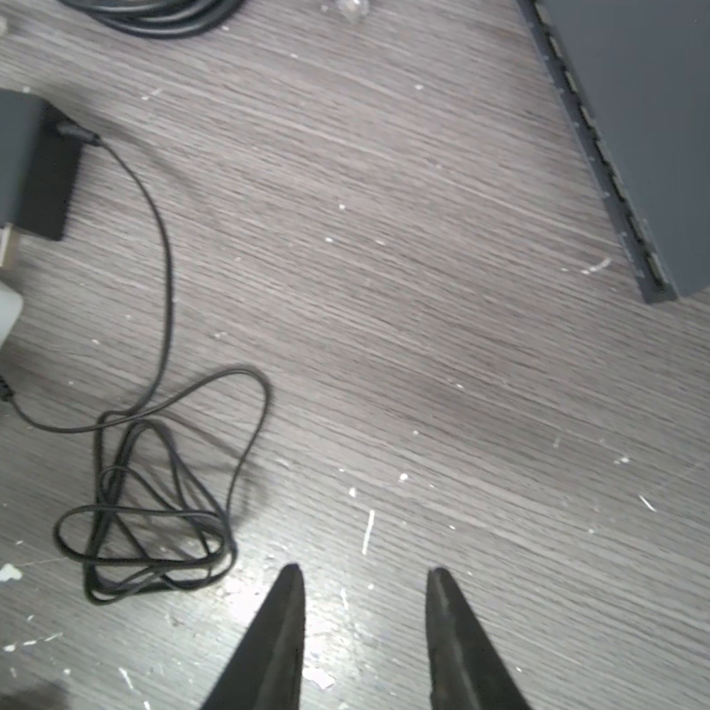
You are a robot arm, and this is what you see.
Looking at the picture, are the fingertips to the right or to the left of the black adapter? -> right
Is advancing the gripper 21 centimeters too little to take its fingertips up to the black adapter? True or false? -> false
